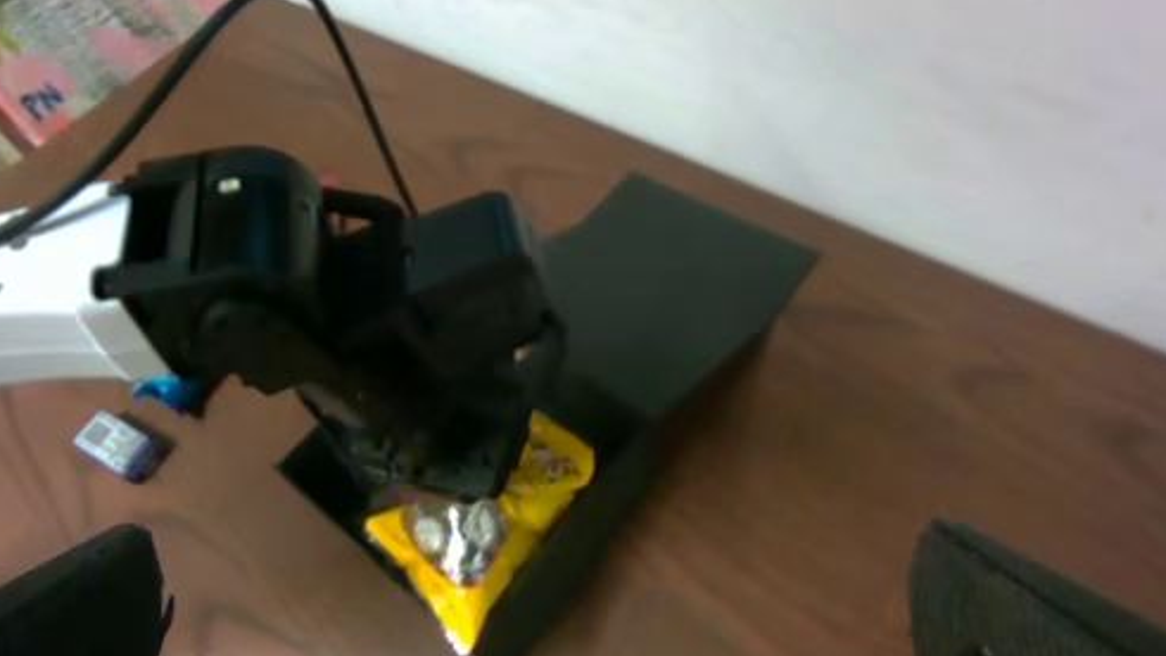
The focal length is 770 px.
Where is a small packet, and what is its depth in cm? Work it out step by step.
Location: (461, 545)
Edge pixels: (416, 587), (592, 454)
Apparent span = √((592 - 416)² + (587 - 454)²) = 221 px
Physical span ≈ 14.0 cm
Distance from the camera = focal length × physical span / apparent span = 770 × 14.0 / 221 = 48.8 cm
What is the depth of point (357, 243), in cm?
30.9
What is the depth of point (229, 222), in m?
0.259
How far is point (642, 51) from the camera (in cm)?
72.2
